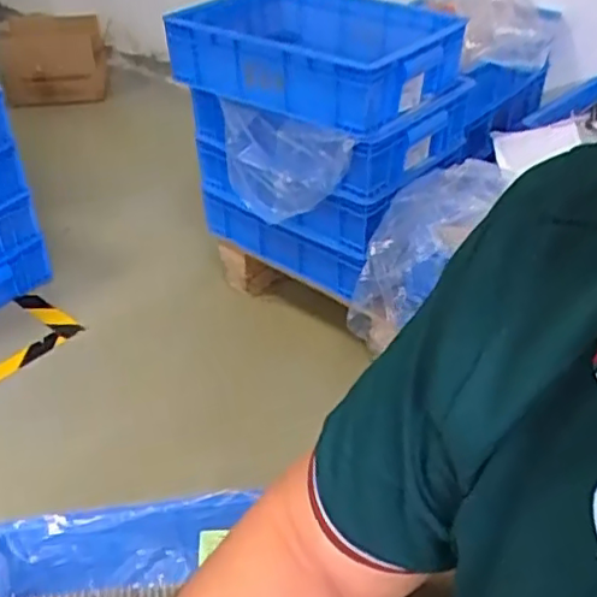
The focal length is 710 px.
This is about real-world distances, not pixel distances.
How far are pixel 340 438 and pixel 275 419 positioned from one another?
1.17m

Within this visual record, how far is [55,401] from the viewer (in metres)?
1.29

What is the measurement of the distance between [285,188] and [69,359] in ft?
1.78

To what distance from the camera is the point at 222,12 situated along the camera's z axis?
109.4 centimetres

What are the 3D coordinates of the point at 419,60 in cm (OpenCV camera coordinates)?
(18.0, -35.4, 107.4)

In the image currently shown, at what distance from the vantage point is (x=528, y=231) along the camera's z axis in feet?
0.84

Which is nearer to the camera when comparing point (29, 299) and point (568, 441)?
point (568, 441)

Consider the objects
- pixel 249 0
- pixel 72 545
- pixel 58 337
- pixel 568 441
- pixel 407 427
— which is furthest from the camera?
pixel 58 337

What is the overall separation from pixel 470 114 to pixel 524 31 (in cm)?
16.4

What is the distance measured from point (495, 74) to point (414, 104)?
1.057ft

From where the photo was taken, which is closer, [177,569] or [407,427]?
[407,427]

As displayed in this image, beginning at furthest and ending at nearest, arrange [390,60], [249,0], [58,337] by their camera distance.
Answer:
1. [58,337]
2. [249,0]
3. [390,60]

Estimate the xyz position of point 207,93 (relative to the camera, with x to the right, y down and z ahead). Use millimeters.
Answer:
(-142, -319, 1118)

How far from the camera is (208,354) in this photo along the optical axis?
1.49 meters

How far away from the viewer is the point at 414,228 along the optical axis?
0.99 m

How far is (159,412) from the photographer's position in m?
1.43

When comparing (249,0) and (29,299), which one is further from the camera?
(29,299)

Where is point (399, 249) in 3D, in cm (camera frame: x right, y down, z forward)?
(13.8, -6.7, 98.2)

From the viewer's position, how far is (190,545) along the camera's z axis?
0.97m

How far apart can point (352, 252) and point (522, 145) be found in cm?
32.5

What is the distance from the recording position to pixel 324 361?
1.53 m

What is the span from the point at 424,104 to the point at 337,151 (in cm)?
17.2

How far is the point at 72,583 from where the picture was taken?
94.0 centimetres
